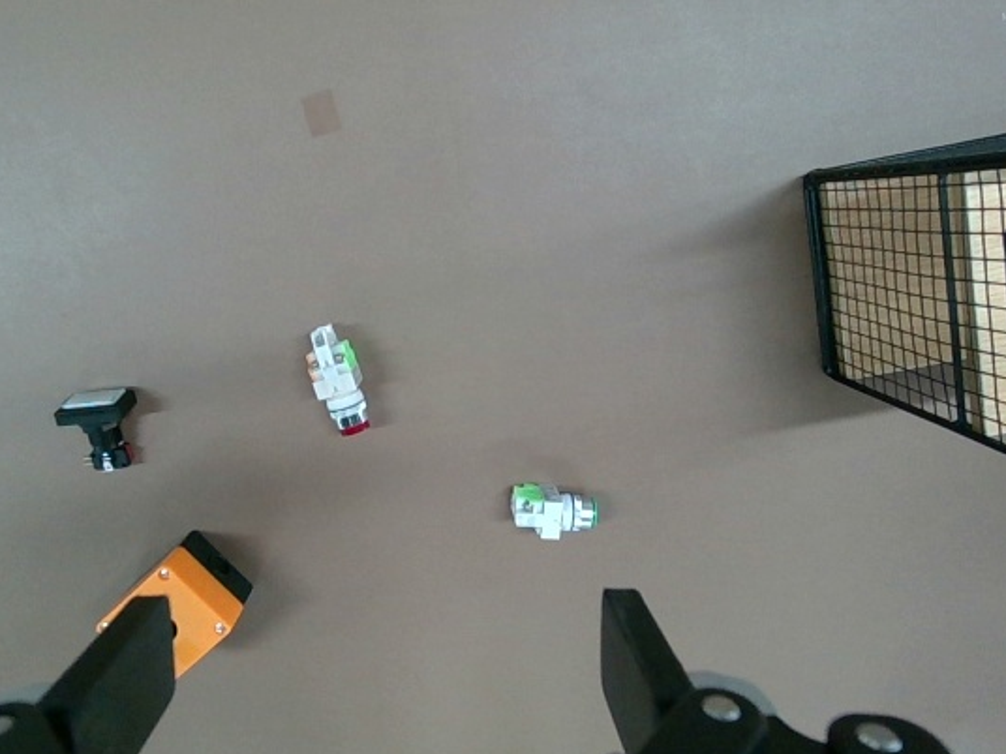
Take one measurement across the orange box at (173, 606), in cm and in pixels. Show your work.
True size: about 7.1 cm
Opposite edges: (144, 577), (213, 646)
Size in the image = sqrt((213 - 144)^2 + (646 - 577)^2) = 98 px
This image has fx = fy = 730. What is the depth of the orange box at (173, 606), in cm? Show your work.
Depth = focal length * true size / size in the image = 730 * 7.1 / 98 = 52.9 cm
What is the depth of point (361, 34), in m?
0.518
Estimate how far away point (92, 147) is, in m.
0.535
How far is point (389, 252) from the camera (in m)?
0.546
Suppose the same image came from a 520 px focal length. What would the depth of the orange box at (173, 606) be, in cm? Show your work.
Depth = focal length * true size / size in the image = 520 * 7.1 / 98 = 37.7 cm
